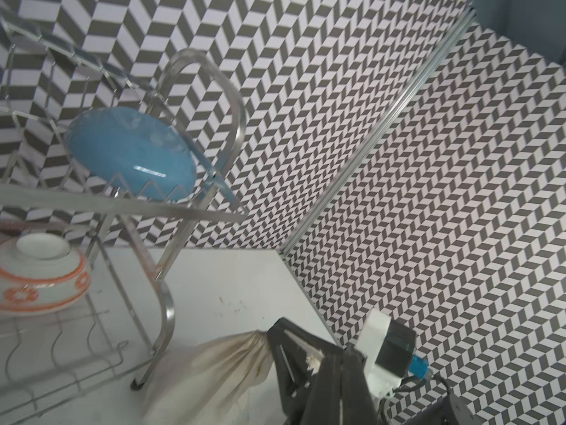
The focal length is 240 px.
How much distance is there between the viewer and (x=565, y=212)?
1.558 feet

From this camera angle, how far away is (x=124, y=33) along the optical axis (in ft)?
1.220

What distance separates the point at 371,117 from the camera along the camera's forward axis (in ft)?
2.412

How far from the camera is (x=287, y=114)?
575mm

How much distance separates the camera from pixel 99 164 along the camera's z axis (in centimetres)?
24.9

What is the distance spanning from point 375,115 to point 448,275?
0.509 metres

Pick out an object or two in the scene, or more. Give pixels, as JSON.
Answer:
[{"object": "soil bag", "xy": [208, 375]}]

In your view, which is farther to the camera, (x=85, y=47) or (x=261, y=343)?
(x=85, y=47)

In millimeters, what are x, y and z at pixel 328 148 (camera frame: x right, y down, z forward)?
(147, -185, 732)

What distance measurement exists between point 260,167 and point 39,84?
384 mm

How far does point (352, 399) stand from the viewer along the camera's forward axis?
6.1 cm

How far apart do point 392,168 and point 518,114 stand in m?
0.342

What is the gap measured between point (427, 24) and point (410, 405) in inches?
39.70

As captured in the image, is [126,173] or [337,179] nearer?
[126,173]

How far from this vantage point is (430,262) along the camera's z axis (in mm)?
648

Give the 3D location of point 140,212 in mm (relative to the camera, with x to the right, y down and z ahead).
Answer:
(-103, 1, 195)

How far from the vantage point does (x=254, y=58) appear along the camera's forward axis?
46.4cm

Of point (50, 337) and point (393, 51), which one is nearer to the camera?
point (50, 337)
